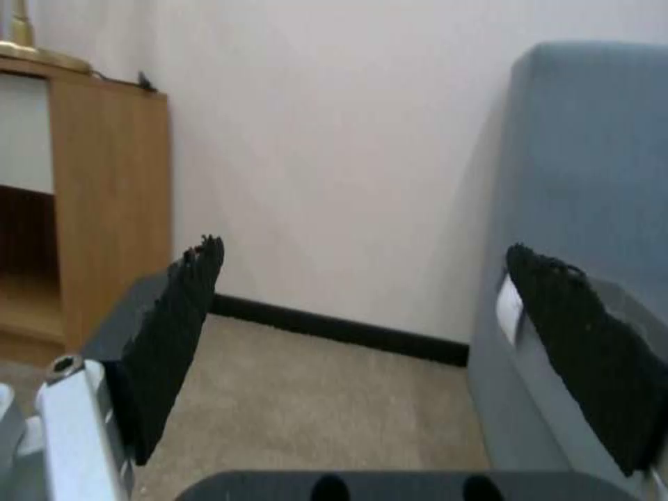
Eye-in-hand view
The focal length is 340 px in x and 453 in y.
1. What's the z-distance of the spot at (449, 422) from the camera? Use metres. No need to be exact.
Approximately 0.70 metres.
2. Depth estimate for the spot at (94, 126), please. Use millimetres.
Approximately 664 millimetres.
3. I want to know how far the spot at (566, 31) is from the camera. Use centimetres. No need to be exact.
Approximately 73 centimetres.
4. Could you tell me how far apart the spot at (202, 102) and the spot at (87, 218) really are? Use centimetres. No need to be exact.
Approximately 36 centimetres.
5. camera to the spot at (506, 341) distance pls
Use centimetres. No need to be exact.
Approximately 55 centimetres.
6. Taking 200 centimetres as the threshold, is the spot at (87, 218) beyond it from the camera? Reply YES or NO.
NO.
